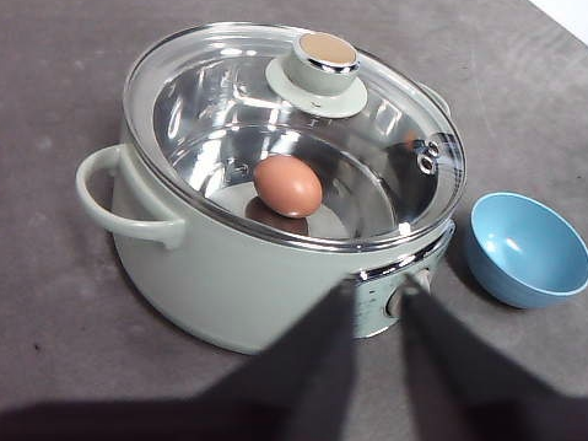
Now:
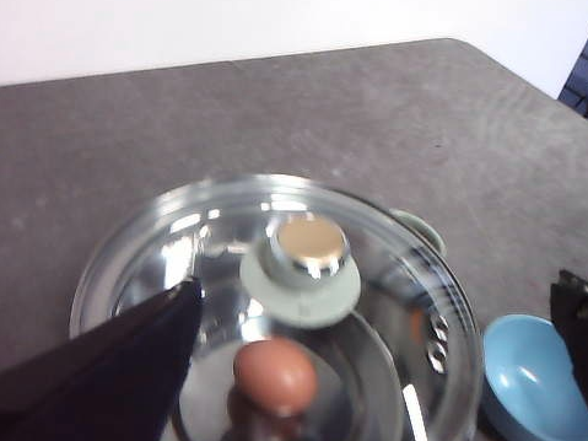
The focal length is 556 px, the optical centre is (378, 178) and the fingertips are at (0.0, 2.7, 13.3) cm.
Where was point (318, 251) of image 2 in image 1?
[333, 59]
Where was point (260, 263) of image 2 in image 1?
[285, 72]
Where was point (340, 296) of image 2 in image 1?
[348, 103]
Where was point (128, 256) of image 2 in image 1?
[173, 65]
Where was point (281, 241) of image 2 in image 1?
[303, 44]
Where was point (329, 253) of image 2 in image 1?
[342, 63]
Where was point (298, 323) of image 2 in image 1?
[311, 112]
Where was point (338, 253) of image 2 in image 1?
[349, 64]
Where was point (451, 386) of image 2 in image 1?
[437, 197]
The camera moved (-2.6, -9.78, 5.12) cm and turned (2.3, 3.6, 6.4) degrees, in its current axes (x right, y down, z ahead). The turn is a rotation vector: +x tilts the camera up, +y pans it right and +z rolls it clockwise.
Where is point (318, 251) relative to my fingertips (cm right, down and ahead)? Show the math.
In image 1: (333, 59)
Lens distortion: small
Without the rotation = (333, 59) rotated by (-2.3, -3.6, -6.4) degrees = (286, 89)
Disparity in y = 89 − 251 = -162 px
Pixels from centre = 89 − 178 = -89 px
Depth = (focal length × move down − pixels from centre × move ahead) / disparity = (556 × (-9.78) − (-89) × 5.12) / (-162) = (-5437.68 − (-455.68)) / (-162) = -4982 / (-162) = 30.8 cm
Right of the camera = (x − centre x) × depth / focal length = (318 − 378) × 30.8 / 556 = -3.3 cm
Down from the camera = (y − centre y) × depth / focal length = (251 − 178) × 30.8 / 556 = 4.0 cm
From the fingertips = (right, down, depth) − fingertips = (-3.3, 4.0, 30.8) − (0.0, 2.7, 13.3) = (-3.3, 1.3, 17.5) cm
Between the fingers? no
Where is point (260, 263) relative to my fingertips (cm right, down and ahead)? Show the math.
In image 1: (285, 72)
Lens distortion: small
Without the rotation = (285, 72) rotated by (-2.3, -3.6, -6.4) degrees = (239, 107)
Disparity in y = 107 − 263 = -156 px
Pixels from centre = 107 − 178 = -71 px
Depth = (focal length × move down − pixels from centre × move ahead) / disparity = (556 × (-9.78) − (-71) × 5.12) / (-156) = (-5437.68 − (-363.52)) / (-156) = -5074.16 / (-156) = 32.5 cm
Right of the camera = (x − centre x) × depth / focal length = (260 − 378) × 32.5 / 556 = -6.9 cm
Down from the camera = (y − centre y) × depth / focal length = (263 − 178) × 32.5 / 556 = 5.0 cm
From the fingertips = (right, down, depth) − fingertips = (-6.9, 5.0, 32.5) − (0.0, 2.7, 13.3) = (-6.9, 2.3, 19.2) cm
Between the fingers? no
